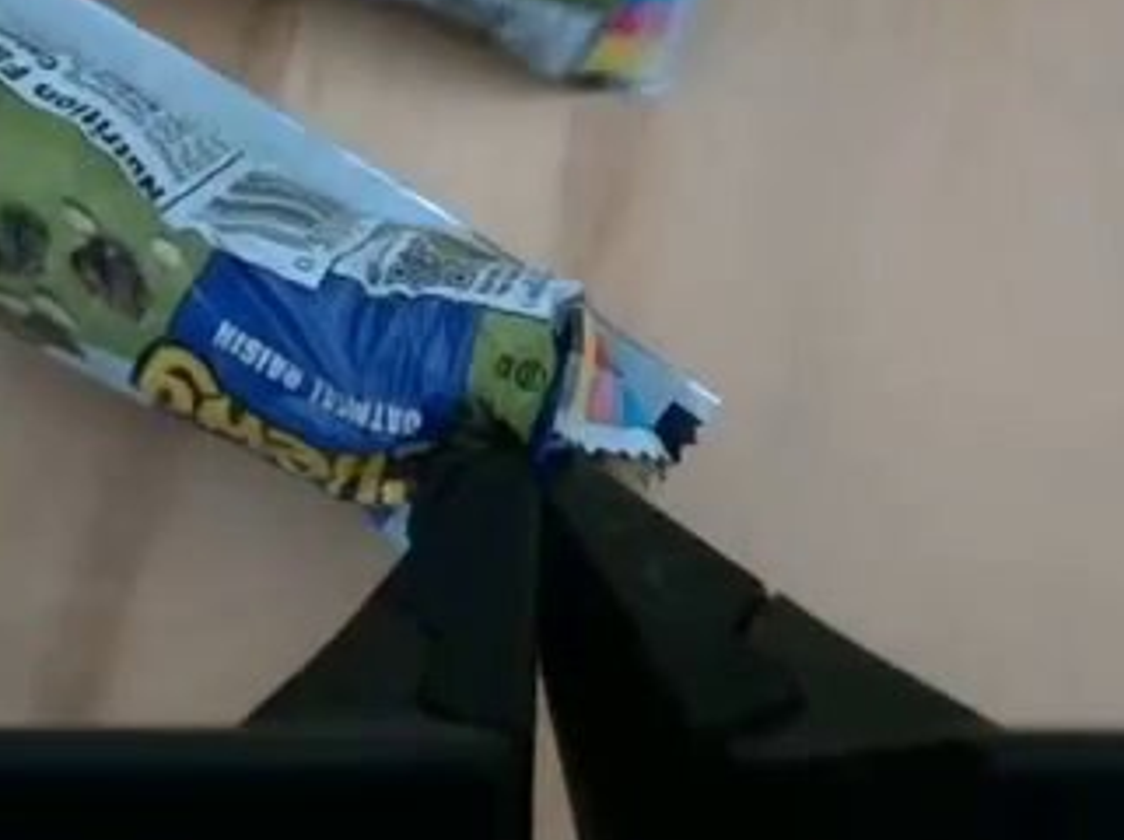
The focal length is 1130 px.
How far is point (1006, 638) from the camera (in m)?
0.13
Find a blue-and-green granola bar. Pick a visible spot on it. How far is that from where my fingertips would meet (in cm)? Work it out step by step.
Where the fingertips would meet: pixel (531, 490), depth ~ 10.9 cm
Blue-and-green granola bar: pixel (1, 190), depth ~ 10.9 cm
Ahead = object depth - fingertip depth = 10.9 - 10.9 = 0.0 cm
Right of the fingertips ~ -5.1 cm
Down from the fingertips ~ -2.9 cm
Straight-line distance = sqrt(ahead**2 + right**2 + down**2) = sqrt(0.0**2 + (-5.1)**2 + (-2.9)**2) = 5.9 cm
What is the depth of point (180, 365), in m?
0.11
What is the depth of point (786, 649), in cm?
6.6
